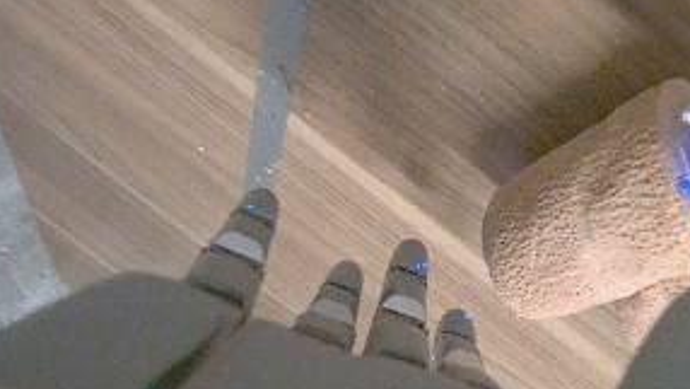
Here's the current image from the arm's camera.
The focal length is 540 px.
[request] Camera distance of pixel (331, 61), in centimetres? Round it.
[reply] About 23 centimetres
[request] Estimate, in the real 3D scene, the distance from pixel (177, 22) to pixel (56, 199). Report lengths in centimetres. Round it.
[reply] About 30 centimetres
[request] Distance from camera: which is greater, pixel (56, 199) or pixel (177, 22)?
[reply] Pixel (56, 199)
